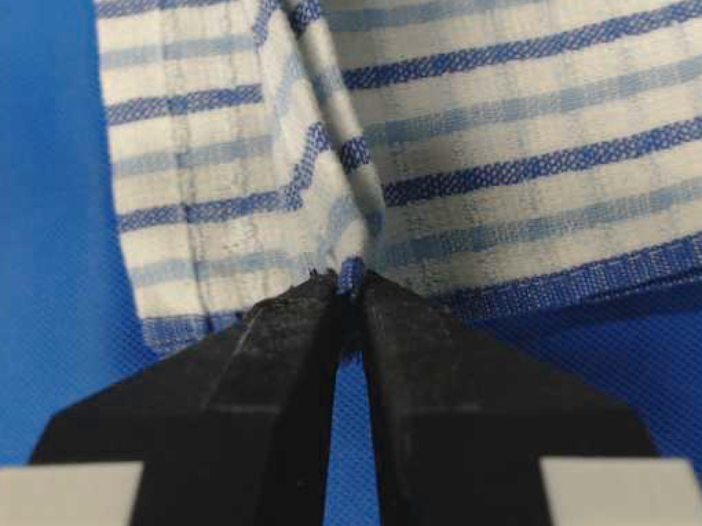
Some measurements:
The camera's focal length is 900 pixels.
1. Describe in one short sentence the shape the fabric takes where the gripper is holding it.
It is pinched into a narrow raised fold that tapers to a point between the jaws.
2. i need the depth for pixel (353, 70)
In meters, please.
0.209 meters.
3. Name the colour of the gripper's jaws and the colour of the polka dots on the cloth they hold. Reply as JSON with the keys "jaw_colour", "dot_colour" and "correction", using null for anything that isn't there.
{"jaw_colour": "black", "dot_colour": null, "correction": "The cloth has stripes, not polka dots."}
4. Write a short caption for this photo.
Gripper pinching a striped cloth
